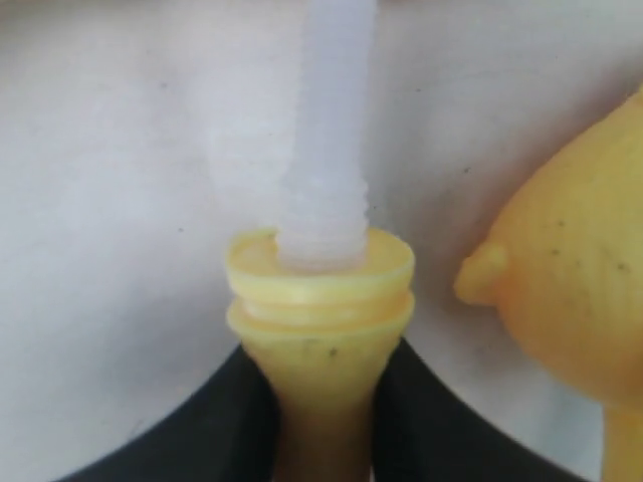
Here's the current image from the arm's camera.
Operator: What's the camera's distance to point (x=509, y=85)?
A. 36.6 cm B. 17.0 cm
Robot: B. 17.0 cm
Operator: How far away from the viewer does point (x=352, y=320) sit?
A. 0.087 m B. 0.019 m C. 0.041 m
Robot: A. 0.087 m
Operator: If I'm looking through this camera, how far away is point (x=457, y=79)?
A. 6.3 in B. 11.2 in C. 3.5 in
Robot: A. 6.3 in
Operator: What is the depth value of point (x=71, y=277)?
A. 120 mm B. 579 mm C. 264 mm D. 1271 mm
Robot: A. 120 mm
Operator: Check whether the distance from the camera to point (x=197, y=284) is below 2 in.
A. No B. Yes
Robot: A. No
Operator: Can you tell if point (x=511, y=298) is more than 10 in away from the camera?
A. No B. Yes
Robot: A. No
